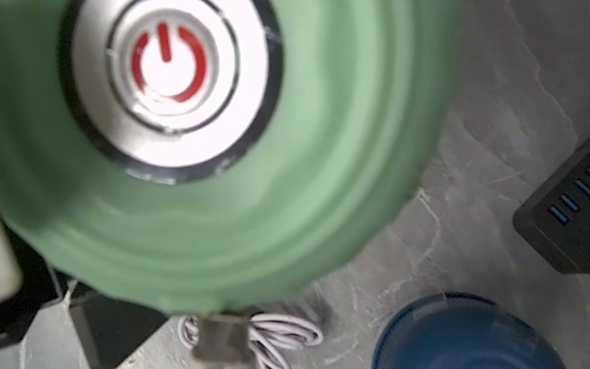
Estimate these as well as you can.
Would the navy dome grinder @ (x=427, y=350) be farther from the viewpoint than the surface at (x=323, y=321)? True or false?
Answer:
false
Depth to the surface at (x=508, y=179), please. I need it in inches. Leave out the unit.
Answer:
14.7
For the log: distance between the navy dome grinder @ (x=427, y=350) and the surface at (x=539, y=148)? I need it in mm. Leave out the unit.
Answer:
183
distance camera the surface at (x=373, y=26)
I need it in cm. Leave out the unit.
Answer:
6.8
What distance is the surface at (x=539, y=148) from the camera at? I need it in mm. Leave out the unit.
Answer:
376
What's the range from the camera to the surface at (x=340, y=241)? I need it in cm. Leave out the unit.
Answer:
7.7
